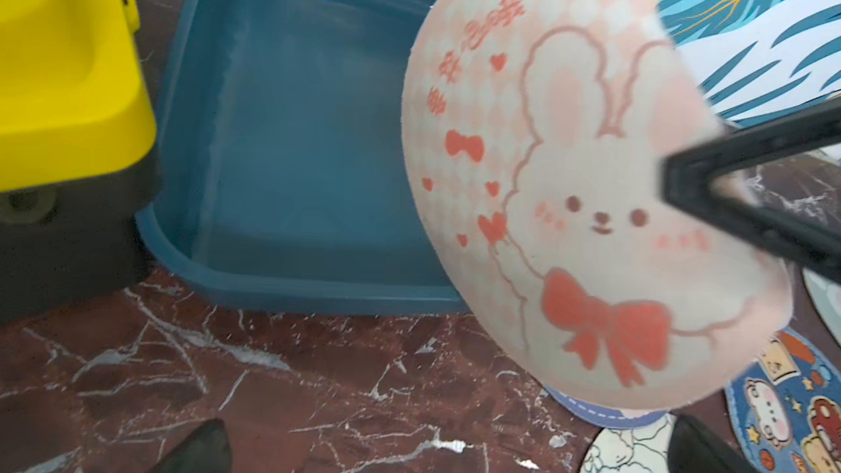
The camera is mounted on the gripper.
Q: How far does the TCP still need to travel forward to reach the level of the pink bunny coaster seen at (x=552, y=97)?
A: about 0.099 meters
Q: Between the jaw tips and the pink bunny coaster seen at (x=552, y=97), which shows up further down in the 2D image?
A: the jaw tips
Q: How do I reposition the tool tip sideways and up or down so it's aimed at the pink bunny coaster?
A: right 0.039 meters, then up 0.039 meters
